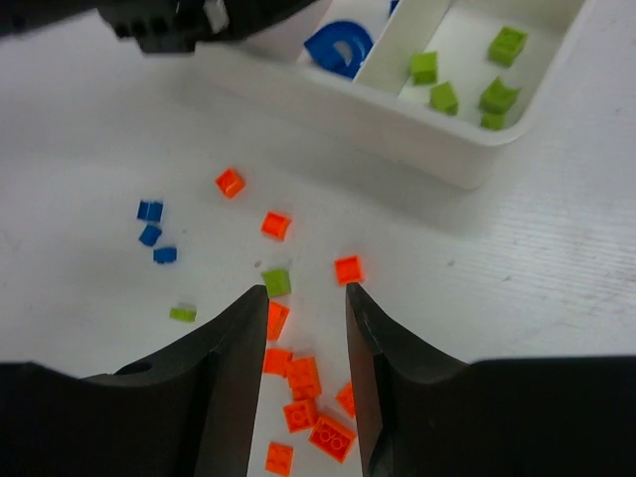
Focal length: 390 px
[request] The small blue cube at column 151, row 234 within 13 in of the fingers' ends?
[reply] yes
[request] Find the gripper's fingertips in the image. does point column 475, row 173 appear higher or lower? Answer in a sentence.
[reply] Point column 475, row 173 is higher in the image.
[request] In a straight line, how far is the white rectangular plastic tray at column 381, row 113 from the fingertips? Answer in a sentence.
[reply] Right now, the white rectangular plastic tray at column 381, row 113 is 9.2 cm from the gripper tips.
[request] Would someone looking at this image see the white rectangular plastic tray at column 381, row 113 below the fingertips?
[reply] No.
